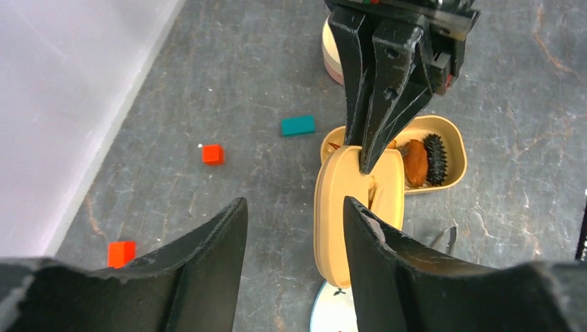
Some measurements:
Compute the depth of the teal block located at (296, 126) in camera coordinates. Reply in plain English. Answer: Maybe 45.8 cm.
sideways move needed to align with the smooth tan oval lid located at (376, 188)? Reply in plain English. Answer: Roughly 7.0 cm right.
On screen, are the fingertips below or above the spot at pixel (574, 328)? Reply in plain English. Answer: The fingertips appear above the spot at pixel (574, 328) in the camera image.
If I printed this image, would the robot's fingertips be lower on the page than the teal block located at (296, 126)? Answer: Yes.
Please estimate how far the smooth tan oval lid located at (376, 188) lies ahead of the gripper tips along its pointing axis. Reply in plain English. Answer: Around 6.9 cm to go.
